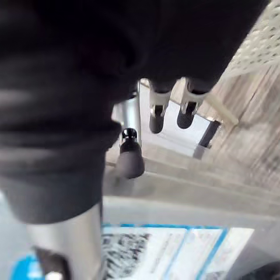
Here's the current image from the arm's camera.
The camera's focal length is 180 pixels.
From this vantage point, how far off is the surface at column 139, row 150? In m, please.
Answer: It's about 0.12 m away.
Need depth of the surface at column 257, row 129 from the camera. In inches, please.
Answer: About 25 in.
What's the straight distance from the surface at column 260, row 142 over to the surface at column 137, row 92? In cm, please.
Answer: About 65 cm.
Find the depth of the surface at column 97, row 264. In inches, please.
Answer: It's 3 in away.
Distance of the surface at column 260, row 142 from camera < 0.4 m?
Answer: nope
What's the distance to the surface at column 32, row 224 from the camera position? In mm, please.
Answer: I'd say 62 mm.
